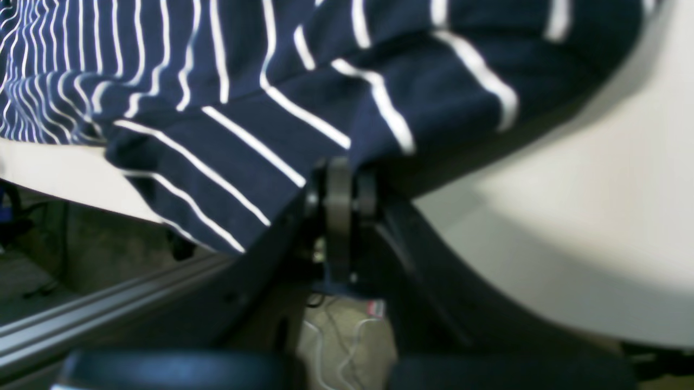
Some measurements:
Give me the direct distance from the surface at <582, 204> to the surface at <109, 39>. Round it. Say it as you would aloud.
thirty-one centimetres

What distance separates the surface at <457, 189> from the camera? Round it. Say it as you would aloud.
twelve centimetres

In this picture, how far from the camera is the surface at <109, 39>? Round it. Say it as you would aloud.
twenty-two centimetres

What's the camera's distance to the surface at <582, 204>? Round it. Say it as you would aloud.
eleven centimetres

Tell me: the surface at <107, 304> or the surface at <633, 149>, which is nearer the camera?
the surface at <633, 149>

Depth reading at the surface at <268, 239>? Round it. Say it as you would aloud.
eight centimetres

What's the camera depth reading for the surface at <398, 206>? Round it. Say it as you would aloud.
nine centimetres

